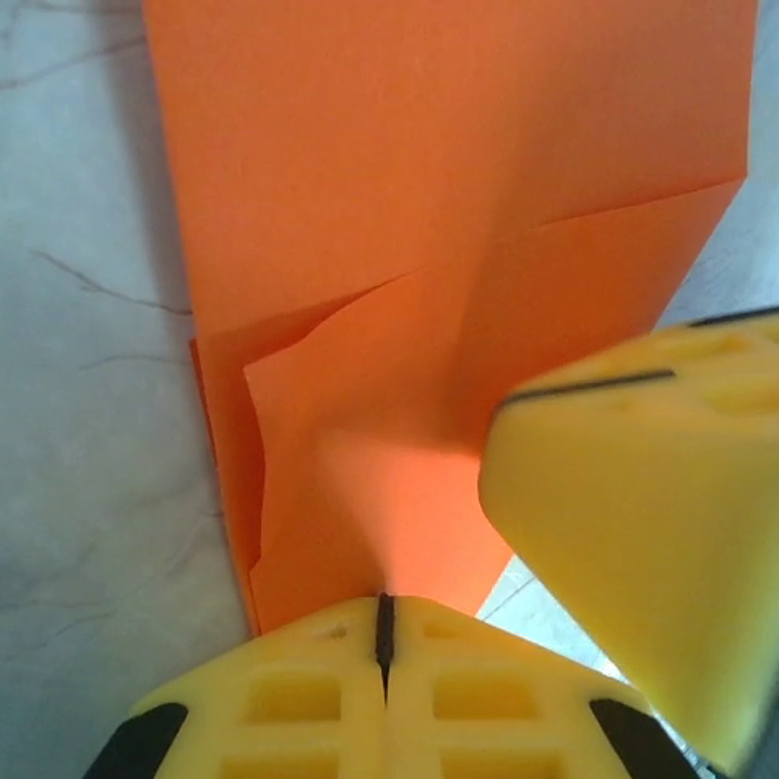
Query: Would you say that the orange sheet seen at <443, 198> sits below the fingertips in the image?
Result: no
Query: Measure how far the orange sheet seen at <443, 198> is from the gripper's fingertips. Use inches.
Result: 2.4 in
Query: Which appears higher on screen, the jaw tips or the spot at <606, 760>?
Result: the jaw tips
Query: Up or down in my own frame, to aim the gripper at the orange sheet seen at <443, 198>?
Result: up
